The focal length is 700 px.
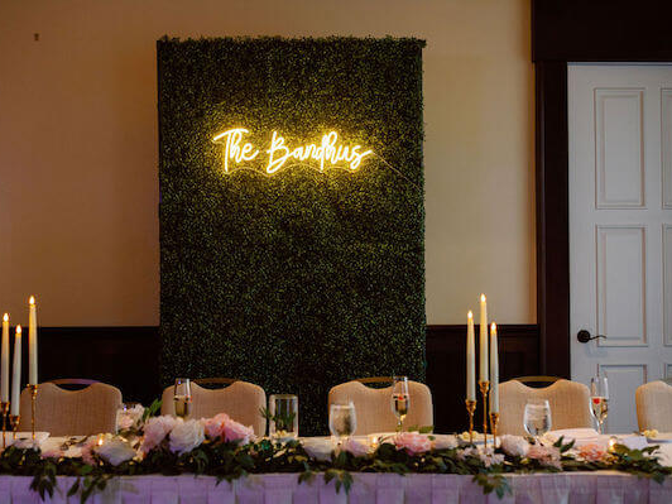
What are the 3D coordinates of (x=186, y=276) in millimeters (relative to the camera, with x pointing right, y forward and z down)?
(-993, 4622, 159)

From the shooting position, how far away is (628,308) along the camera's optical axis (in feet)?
17.5

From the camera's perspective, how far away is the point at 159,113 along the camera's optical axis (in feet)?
15.3

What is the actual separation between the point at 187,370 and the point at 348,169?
1.71 metres

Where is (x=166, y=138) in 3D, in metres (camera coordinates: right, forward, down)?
(-1.13, 4.65, -0.76)

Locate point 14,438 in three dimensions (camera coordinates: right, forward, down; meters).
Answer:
(-1.27, 2.73, 0.74)

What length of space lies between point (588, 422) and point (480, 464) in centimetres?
153

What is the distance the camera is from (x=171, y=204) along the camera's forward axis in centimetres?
463

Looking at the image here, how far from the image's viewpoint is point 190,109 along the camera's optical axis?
4670 mm

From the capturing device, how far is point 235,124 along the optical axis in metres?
4.71

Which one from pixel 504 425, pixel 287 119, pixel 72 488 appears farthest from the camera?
pixel 287 119

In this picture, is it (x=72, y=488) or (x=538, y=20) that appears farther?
(x=538, y=20)

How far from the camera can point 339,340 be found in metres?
4.67

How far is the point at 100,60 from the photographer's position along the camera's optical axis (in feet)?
17.2

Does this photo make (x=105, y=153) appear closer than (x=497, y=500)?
No

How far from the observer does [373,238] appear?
15.5 feet

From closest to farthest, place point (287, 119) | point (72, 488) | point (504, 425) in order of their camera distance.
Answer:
1. point (72, 488)
2. point (504, 425)
3. point (287, 119)

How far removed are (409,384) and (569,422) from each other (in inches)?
32.3

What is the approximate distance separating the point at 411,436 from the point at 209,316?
2495mm

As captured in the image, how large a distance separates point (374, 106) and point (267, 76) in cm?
75

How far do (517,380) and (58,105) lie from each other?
3.85 meters

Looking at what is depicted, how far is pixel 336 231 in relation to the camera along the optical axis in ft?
15.4
